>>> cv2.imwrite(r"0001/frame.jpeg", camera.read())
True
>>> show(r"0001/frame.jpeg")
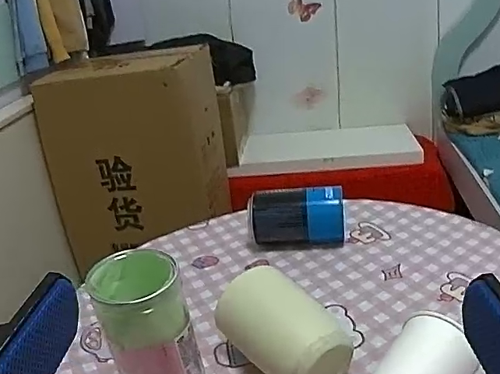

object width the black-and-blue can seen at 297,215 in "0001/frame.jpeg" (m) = 0.072
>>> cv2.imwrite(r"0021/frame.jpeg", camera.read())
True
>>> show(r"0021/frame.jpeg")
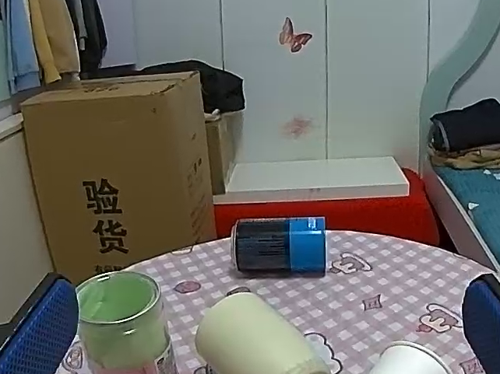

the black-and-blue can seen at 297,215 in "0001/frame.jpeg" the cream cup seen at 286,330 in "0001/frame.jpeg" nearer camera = cream cup
